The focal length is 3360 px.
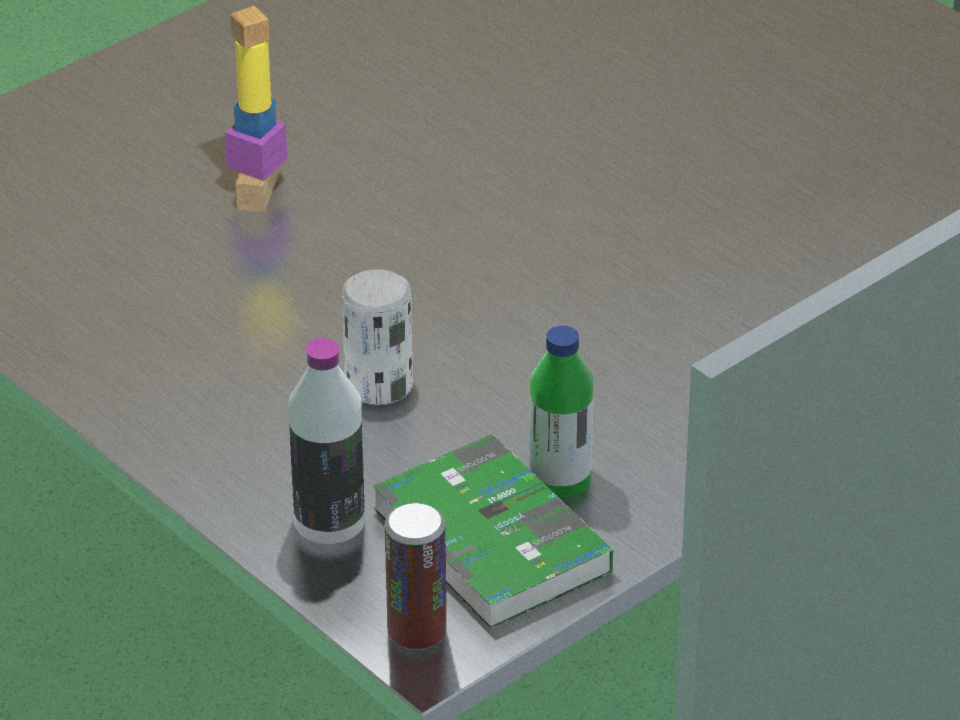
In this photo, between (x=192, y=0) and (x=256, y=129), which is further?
(x=192, y=0)

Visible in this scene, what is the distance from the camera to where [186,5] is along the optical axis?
4.93 m

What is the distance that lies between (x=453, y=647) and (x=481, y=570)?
0.262ft

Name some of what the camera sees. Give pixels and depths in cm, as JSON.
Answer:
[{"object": "can", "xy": [378, 336], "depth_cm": 319.8}, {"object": "cube", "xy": [256, 151], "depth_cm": 346.9}]

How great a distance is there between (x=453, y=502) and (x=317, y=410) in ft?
0.58

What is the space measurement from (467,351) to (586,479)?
9.30 inches

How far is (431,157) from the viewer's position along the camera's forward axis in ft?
11.74

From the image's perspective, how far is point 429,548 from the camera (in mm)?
2914

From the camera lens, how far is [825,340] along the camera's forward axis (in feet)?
7.99

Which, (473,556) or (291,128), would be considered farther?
(291,128)

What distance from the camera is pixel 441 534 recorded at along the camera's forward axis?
114.89 inches

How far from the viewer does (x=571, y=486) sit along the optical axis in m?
3.14

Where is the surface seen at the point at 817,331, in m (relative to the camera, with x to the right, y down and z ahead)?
(0.243, -0.021, 2.423)

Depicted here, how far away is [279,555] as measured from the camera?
3.09 meters

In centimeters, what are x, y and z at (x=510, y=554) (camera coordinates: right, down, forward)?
(2.8, 17.6, 304.7)

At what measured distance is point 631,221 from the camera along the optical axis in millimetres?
3490

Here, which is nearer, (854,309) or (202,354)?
(854,309)

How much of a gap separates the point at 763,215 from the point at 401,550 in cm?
75.6
